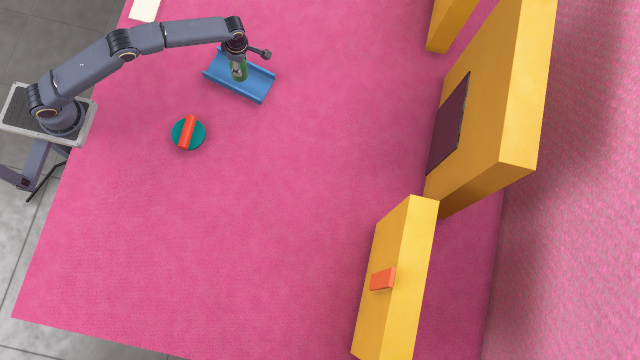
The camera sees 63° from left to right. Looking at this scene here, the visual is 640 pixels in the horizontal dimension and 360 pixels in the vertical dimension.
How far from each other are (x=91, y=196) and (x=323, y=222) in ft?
2.657

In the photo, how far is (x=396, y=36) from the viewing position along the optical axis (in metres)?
2.034

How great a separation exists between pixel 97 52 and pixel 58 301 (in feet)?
2.844

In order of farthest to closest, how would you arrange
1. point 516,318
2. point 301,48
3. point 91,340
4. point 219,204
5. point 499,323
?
point 91,340 > point 301,48 > point 219,204 > point 499,323 > point 516,318

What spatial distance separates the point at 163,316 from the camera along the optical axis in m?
1.725

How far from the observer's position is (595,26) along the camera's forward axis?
151.9cm

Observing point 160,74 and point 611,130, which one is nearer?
point 611,130

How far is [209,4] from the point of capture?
2007 mm

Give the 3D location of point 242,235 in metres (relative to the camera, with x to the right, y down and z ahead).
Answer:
(-0.269, 0.193, 1.807)

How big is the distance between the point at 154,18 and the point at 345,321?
4.332 feet

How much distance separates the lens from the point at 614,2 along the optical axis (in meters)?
1.442

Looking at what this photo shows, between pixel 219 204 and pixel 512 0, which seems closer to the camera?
pixel 512 0

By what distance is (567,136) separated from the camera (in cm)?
152.8

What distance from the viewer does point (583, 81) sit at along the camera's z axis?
1.511m

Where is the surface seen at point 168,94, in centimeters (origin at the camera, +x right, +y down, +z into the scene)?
(-55.6, -31.4, 190.9)

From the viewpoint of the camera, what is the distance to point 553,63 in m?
1.754

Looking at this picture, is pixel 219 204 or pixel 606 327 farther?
pixel 219 204

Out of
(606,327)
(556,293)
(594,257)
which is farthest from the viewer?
(556,293)

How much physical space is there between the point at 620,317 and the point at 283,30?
1475mm

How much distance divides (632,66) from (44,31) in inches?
105.64

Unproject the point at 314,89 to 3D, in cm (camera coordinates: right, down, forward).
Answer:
(-2.1, -34.0, 195.6)

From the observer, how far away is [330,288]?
1786 mm

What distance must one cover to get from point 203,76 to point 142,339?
37.23 inches
